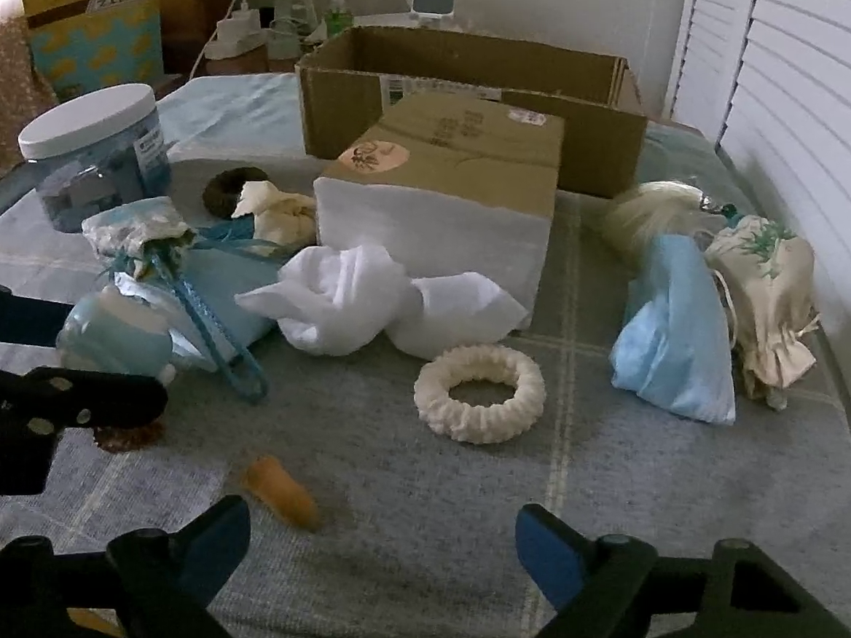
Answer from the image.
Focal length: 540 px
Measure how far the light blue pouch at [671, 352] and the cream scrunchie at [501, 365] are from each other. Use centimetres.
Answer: roughly 6.5 cm
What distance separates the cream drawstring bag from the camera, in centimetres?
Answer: Maybe 19.4 cm.
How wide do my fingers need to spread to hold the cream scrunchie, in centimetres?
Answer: About 4.8 cm, judging by the image.
